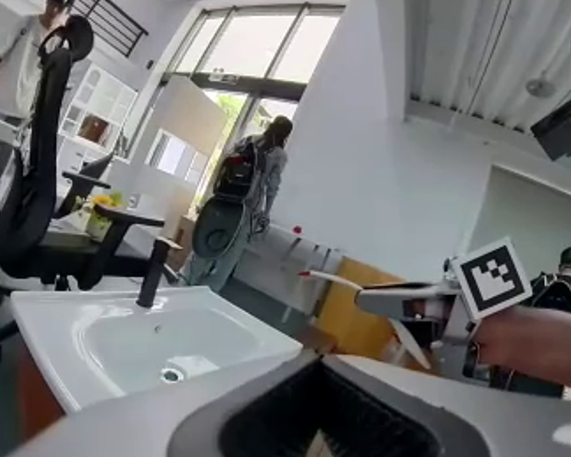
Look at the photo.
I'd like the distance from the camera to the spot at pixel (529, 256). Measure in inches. 83.3
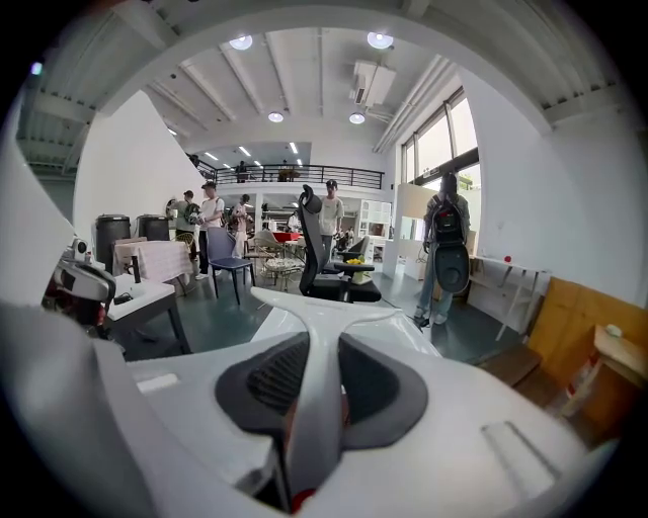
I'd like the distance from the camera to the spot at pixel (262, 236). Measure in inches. 92.7
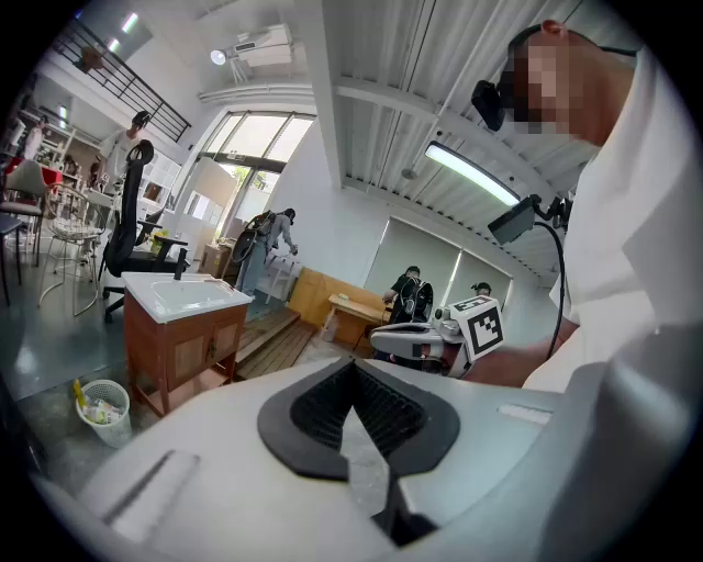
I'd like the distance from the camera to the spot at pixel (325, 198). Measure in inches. 118.3
